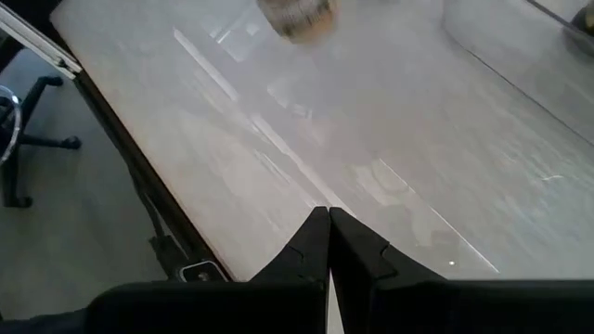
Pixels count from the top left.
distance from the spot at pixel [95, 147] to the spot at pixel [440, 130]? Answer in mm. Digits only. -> 1630
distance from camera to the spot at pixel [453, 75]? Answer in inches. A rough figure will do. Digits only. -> 10
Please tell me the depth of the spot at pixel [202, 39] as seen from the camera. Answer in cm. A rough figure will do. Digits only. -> 32
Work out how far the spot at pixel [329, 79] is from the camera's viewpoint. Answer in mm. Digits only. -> 273
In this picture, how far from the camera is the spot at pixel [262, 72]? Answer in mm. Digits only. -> 294
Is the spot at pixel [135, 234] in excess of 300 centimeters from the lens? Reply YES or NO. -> NO.
